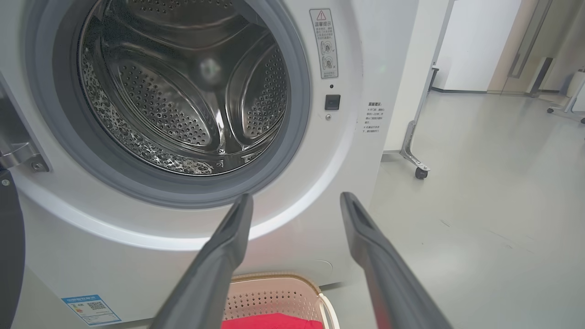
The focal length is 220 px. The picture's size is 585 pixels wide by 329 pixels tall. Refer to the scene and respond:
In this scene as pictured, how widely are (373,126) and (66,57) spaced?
40.8 cm

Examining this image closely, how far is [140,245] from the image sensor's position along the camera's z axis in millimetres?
355

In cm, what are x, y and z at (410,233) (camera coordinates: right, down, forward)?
(43.5, 22.1, 82.3)

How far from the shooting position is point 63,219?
0.307 m

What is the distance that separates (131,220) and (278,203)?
231 millimetres

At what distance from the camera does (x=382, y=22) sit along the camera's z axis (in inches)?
10.32

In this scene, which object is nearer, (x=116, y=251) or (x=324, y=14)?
(x=324, y=14)

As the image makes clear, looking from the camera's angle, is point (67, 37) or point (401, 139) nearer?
point (67, 37)

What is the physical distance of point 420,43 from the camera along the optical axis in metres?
0.896

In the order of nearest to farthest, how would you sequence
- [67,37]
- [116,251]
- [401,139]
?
[67,37] < [116,251] < [401,139]

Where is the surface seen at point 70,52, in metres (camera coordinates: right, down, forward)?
(-0.273, -0.149, 0.254)

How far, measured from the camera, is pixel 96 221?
1.068 ft

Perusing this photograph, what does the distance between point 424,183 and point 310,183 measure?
3.355ft

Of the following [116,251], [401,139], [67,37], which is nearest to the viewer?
[67,37]

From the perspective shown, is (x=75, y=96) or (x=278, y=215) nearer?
(x=75, y=96)

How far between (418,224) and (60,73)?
3.439 feet

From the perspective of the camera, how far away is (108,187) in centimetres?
31.4

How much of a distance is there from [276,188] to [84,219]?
0.292 metres

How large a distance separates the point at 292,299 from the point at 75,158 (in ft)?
1.406

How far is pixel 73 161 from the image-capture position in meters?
0.284

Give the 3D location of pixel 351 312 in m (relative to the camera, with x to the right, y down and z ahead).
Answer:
(0.140, 0.336, 0.534)

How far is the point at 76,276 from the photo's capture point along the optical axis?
1.174 feet

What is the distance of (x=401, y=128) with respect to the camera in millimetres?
1102
